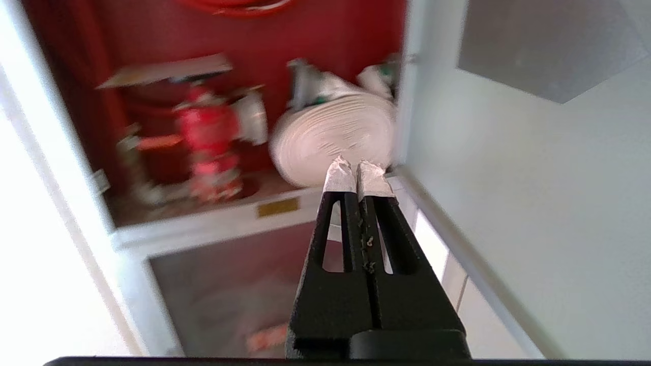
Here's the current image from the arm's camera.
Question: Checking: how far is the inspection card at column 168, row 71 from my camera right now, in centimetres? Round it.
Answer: 57 centimetres

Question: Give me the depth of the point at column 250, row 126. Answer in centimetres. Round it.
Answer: 65 centimetres

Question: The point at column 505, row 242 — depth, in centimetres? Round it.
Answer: 45 centimetres

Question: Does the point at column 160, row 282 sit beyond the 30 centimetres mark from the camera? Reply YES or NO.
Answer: YES

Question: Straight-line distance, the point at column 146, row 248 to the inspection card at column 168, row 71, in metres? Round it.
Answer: 0.34 metres

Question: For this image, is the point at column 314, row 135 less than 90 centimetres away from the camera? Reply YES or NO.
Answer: YES

